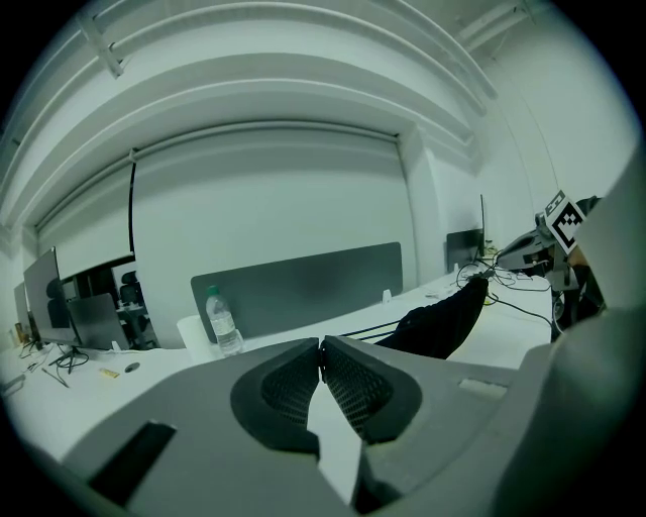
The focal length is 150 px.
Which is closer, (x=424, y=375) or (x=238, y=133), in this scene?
(x=424, y=375)

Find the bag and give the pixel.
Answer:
(444, 317)

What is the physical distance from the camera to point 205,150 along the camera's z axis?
0.58m

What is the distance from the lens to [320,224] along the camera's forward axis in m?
0.79

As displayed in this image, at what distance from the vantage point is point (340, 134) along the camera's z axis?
2.607 feet

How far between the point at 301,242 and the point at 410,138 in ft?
3.49

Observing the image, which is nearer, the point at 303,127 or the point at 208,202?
the point at 208,202

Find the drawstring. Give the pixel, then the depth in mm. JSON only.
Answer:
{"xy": [369, 328], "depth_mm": 460}

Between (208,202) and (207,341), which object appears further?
(208,202)

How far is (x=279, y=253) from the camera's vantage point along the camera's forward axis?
734 millimetres

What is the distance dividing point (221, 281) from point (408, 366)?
50.9 cm

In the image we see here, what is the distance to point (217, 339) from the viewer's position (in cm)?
36.4

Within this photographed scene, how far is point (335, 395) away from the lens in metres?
0.09

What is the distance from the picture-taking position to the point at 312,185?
2.503 feet

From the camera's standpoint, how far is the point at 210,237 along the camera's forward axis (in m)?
0.63

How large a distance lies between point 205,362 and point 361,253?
2.043 ft

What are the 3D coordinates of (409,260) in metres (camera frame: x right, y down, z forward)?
(0.612, -0.001, 1.002)

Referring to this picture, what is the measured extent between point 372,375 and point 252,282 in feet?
1.52

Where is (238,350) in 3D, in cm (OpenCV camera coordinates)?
(-25.7, 27.8, 39.3)
